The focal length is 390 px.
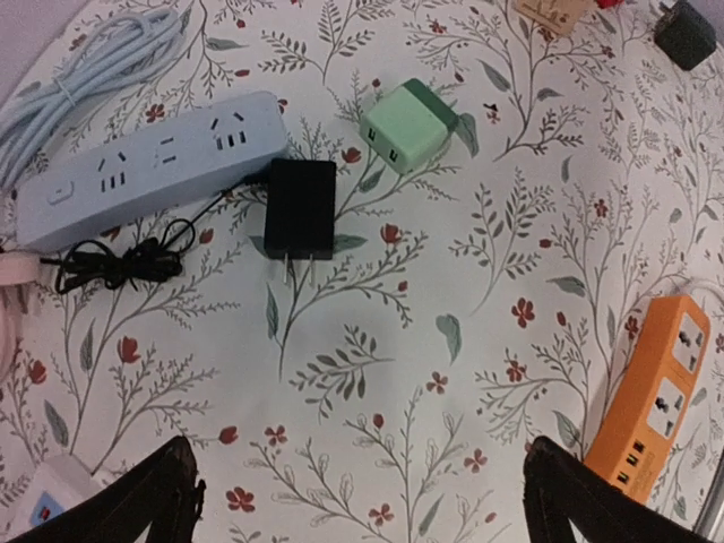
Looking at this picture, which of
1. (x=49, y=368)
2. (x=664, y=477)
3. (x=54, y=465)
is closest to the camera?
(x=54, y=465)

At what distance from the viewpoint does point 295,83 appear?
231mm

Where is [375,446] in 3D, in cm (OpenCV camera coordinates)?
(0.9, 9.8, 19.5)

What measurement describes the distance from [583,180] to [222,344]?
261mm

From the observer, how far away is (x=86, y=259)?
0.18 meters

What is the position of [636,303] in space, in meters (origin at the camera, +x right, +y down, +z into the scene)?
(0.201, 0.027, 0.230)

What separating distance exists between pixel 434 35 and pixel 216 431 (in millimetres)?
303

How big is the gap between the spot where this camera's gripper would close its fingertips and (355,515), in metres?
0.13

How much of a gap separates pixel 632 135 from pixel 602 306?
0.16 m

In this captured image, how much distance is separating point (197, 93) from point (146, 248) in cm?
10.9

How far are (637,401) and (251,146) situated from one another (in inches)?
10.87

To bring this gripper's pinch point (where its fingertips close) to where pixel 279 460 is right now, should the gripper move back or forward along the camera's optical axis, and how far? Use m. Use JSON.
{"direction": "forward", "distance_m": 0.095}

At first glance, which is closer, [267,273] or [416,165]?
[267,273]

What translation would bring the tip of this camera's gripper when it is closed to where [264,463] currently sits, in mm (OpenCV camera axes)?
(-52, 54, 94)

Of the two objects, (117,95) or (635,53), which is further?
(635,53)

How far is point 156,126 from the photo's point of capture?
18.6cm

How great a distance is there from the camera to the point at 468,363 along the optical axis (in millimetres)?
209

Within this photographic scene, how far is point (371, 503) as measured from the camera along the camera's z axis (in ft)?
0.62

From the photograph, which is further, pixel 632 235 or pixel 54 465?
pixel 632 235

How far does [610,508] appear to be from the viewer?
5.5cm

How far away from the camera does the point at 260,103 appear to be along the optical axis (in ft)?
0.64

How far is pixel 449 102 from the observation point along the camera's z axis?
241 millimetres

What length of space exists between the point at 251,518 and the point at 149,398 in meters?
0.09

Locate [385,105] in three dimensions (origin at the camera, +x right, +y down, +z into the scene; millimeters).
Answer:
(15, -90, 204)

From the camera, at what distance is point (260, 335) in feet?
0.66

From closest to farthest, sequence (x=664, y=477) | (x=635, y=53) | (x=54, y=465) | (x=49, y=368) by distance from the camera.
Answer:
(x=54, y=465) < (x=49, y=368) < (x=664, y=477) < (x=635, y=53)

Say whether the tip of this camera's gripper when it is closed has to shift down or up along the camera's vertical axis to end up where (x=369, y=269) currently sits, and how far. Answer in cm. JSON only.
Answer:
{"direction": "up", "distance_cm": 5.1}
